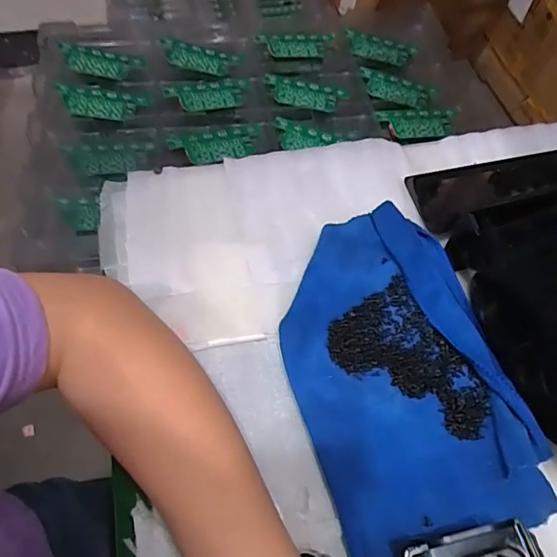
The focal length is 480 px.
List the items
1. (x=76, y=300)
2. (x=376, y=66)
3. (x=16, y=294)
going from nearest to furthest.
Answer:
(x=16, y=294) → (x=76, y=300) → (x=376, y=66)

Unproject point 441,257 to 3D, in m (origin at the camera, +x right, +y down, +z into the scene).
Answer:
(0.132, -0.017, 0.387)

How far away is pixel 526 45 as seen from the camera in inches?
57.52

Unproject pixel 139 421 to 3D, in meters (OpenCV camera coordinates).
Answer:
(-0.078, 0.080, 0.268)

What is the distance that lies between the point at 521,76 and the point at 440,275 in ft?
4.95

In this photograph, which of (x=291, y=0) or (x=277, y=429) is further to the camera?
(x=291, y=0)

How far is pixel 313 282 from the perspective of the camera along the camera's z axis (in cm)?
36.3

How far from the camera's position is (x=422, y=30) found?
2.664 ft

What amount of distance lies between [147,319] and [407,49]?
706 mm

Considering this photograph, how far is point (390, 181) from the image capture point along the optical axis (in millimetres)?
421

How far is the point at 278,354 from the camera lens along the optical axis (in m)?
0.35

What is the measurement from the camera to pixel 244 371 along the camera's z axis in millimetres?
342

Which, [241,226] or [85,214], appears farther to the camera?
[85,214]

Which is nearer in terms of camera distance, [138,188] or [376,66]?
[138,188]

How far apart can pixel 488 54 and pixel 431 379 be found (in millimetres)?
1659

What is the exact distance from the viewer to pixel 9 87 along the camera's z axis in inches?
58.10

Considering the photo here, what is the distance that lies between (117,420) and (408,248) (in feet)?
0.83

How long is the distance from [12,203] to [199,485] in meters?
1.26

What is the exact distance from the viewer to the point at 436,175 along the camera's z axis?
0.43 m

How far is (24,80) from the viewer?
148.7 centimetres

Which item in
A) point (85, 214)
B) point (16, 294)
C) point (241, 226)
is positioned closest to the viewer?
point (16, 294)

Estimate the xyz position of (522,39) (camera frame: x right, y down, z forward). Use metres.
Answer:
(0.750, -0.733, 1.469)

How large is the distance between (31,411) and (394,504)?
0.95 m
